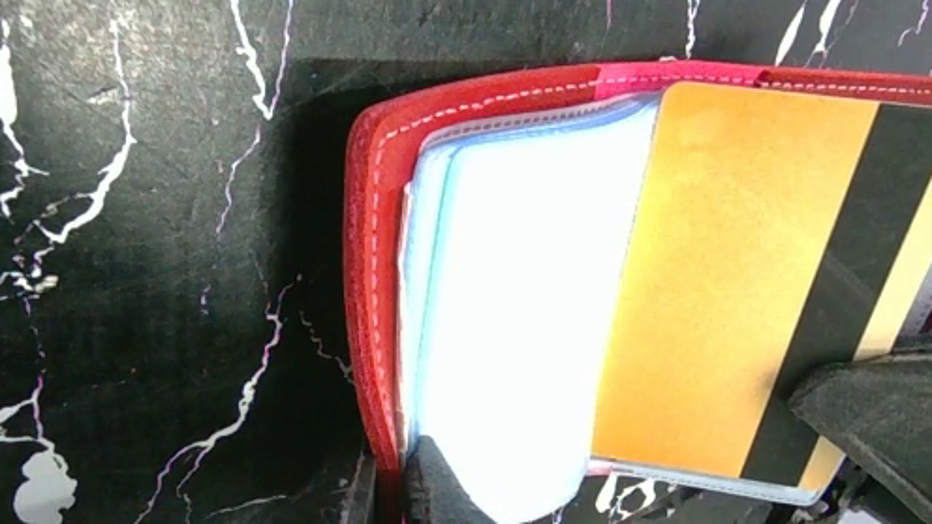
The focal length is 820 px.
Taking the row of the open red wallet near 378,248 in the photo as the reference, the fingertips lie below it.
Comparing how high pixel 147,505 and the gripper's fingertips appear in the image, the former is lower.
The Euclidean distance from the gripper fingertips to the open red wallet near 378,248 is 50 millimetres.
